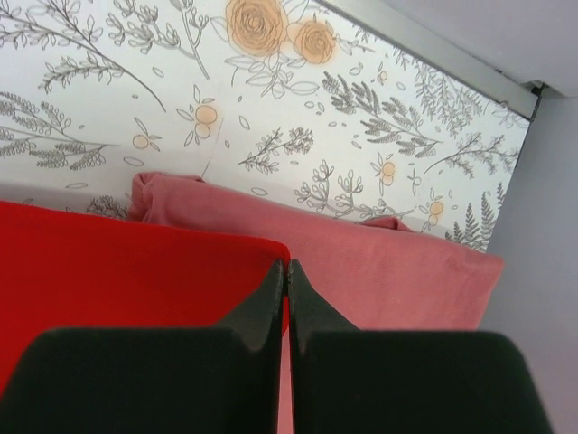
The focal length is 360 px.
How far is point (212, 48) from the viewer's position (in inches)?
8.42

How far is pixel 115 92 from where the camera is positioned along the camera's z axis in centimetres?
20.0

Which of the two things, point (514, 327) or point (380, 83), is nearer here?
point (380, 83)

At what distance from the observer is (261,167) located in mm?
236

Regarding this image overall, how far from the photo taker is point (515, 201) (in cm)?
33.7

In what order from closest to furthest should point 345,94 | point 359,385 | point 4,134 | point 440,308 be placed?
point 359,385 < point 4,134 < point 345,94 < point 440,308

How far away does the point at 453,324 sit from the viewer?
0.902 feet

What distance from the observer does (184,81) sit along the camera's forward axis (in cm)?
21.2

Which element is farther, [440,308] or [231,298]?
[440,308]

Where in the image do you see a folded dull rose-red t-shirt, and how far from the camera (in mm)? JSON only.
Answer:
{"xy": [388, 271], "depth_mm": 248}

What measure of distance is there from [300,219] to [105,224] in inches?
4.17

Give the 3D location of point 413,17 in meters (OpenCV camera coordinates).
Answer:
(0.093, -0.152, 0.263)

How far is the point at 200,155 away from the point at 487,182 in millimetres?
242

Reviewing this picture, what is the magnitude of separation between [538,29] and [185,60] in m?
0.244

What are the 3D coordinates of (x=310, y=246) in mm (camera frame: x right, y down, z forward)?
(13, 16, 221)

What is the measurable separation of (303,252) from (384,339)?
0.614 ft

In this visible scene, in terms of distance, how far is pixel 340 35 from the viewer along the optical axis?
0.240m

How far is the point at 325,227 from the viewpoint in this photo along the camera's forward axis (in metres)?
0.223
